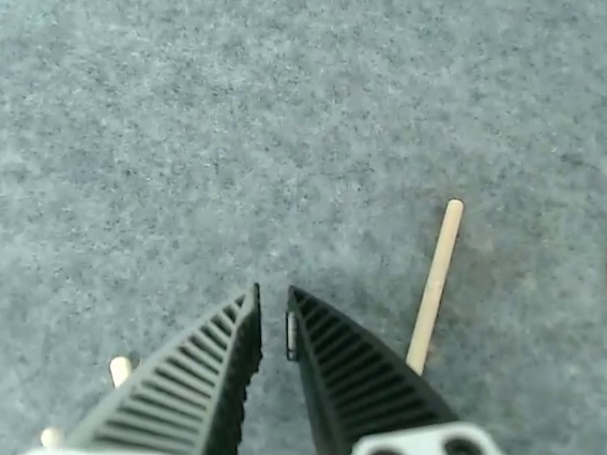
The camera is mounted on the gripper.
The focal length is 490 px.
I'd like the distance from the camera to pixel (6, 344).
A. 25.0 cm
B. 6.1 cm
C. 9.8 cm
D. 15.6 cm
D.
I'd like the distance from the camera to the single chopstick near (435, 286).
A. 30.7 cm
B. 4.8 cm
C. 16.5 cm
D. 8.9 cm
C.
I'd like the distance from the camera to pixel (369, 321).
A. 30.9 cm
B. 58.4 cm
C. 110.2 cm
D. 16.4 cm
D.
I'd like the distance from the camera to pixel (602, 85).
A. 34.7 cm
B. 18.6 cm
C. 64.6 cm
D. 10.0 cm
B.
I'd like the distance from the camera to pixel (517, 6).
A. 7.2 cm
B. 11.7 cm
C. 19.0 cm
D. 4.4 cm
C.
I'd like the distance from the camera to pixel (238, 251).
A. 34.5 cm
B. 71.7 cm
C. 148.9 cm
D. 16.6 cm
D.
